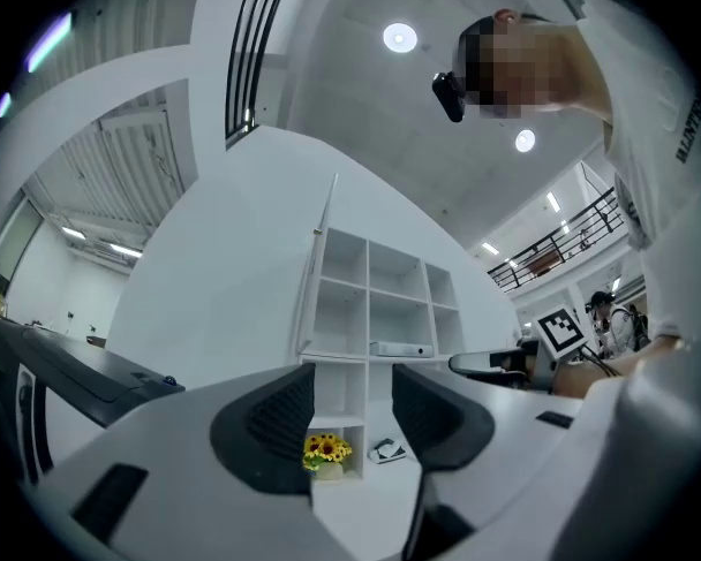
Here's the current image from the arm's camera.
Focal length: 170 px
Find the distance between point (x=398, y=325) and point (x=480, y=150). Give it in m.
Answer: 5.34m
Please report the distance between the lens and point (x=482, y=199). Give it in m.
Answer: About 4.48m.
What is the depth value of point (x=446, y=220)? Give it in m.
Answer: 5.58m or so.
